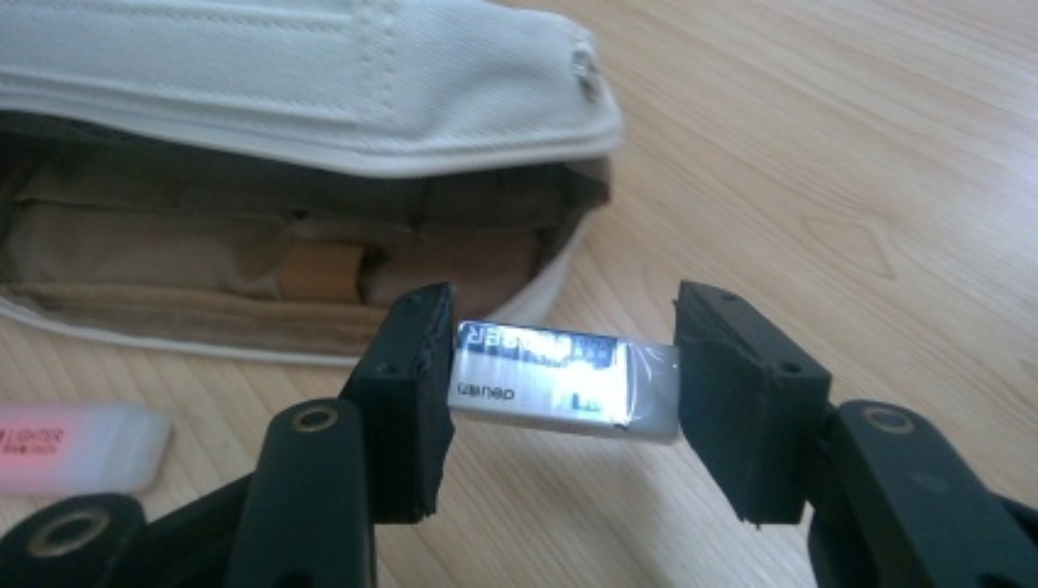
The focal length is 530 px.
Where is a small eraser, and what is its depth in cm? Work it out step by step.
Location: (539, 378)
Opposite edges: (454, 367), (675, 395)
Span in the image = sqrt((675 - 454)^2 + (395 - 367)^2) = 223 px
Actual span ≈ 3.7 cm
Distance = focal length * actual span / span in the image = 530 * 3.7 / 223 = 8.8 cm
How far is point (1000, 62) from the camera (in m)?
0.20
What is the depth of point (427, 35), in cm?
10.4
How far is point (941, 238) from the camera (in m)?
0.17
